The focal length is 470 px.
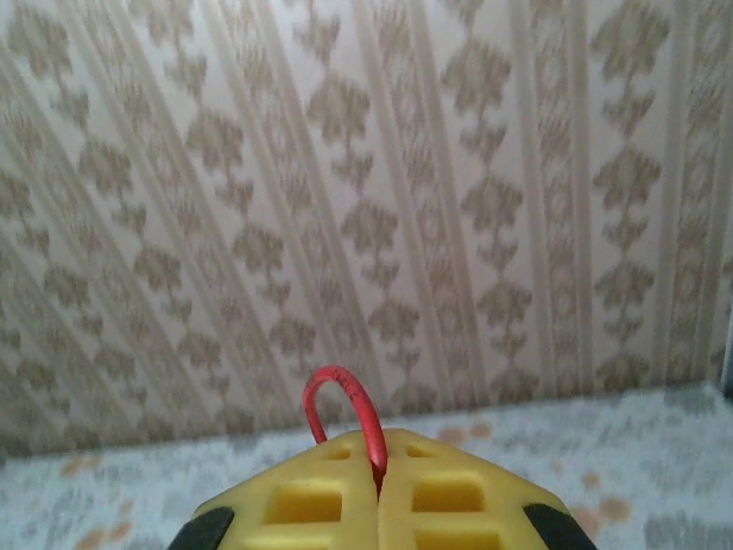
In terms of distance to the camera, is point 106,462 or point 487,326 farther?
point 106,462

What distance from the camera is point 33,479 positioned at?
2.438 ft

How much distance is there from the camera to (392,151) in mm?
495

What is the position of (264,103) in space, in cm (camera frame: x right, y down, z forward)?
(-10.6, -17.8, 48.3)

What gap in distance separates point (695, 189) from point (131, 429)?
0.853 meters

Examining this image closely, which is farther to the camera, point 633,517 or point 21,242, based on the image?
point 21,242

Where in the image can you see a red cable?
(367, 417)

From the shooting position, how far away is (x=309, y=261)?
571 mm

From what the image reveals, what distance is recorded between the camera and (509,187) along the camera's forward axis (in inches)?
19.77

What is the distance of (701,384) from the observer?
0.598 m

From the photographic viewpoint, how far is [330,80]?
0.465m

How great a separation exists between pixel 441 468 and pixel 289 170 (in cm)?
47.7

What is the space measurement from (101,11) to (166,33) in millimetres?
65

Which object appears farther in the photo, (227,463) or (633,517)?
(227,463)

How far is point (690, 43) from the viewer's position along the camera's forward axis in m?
0.418

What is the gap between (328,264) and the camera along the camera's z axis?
0.571 metres

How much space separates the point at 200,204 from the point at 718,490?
644mm

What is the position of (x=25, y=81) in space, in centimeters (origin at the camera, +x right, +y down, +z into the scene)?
(-36.2, -20.6, 49.2)
